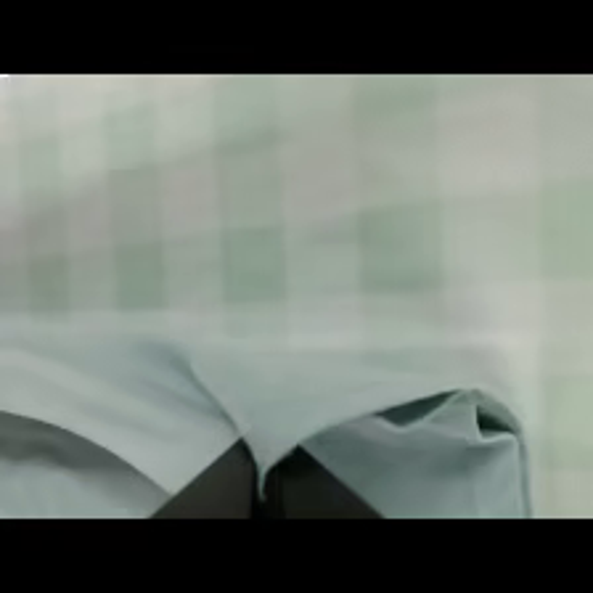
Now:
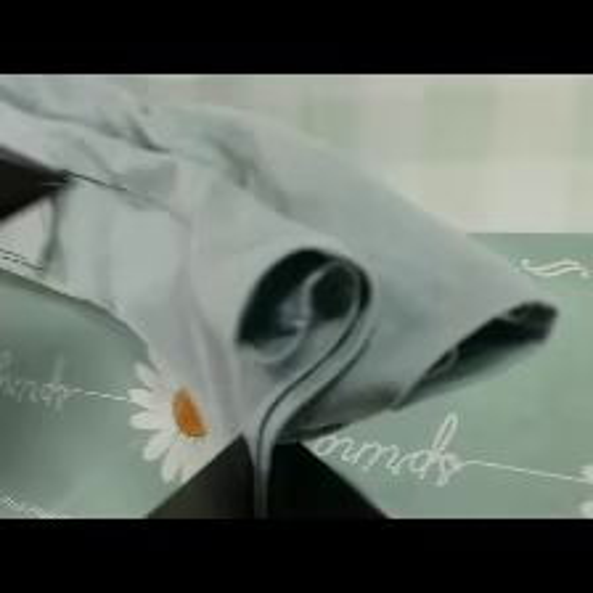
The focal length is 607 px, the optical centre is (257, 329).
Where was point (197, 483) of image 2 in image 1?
on the gripper
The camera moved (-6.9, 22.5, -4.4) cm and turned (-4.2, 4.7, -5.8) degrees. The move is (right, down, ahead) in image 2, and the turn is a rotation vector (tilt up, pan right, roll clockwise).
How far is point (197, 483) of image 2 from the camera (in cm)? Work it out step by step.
In image 1: it moves with the camera, so can't triangulate
Depth by eye ≈ 14.9 cm
